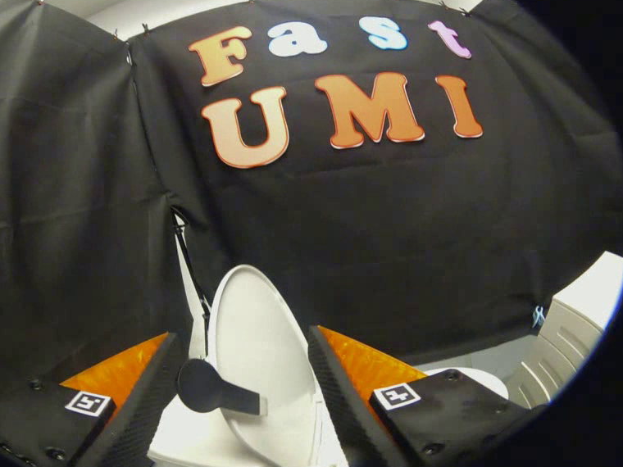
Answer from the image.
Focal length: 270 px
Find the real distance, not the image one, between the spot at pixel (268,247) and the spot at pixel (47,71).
48.4 inches
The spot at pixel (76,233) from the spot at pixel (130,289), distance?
13.3 inches
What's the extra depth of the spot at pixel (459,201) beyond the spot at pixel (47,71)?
25.1 inches
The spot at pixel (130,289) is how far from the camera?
32.9 inches
